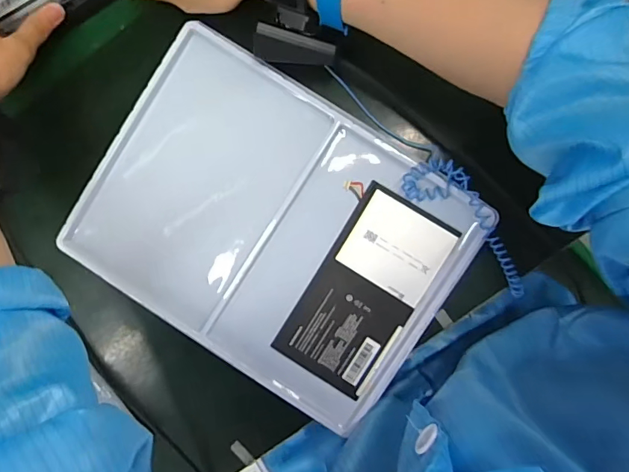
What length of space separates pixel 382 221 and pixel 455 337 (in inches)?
6.62

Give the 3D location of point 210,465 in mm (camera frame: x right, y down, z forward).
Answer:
(-97, 215, 420)

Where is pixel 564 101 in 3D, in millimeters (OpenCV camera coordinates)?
(137, -74, 245)

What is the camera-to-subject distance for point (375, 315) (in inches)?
15.62

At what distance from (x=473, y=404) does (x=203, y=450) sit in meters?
0.267

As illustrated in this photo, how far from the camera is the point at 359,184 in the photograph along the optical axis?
0.397 meters

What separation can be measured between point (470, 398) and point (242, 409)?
21.8 cm

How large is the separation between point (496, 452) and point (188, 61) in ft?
1.220

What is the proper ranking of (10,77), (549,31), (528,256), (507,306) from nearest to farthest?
(549,31), (10,77), (528,256), (507,306)

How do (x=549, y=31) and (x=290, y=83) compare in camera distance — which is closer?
(x=549, y=31)

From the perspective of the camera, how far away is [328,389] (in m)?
0.401

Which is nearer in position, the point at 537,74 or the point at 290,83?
the point at 537,74

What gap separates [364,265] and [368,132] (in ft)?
0.380

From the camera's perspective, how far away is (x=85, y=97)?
0.430 metres

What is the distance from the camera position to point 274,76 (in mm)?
395

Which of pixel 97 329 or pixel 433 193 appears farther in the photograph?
pixel 97 329

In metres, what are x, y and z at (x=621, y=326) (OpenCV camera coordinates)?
(0.179, 0.053, 0.262)

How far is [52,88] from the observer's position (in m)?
0.420

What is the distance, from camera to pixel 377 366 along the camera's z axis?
39.8 centimetres

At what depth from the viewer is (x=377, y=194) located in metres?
0.393

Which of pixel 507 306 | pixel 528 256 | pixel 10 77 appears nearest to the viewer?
pixel 10 77

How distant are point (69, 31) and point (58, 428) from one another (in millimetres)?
354

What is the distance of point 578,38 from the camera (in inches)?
9.73
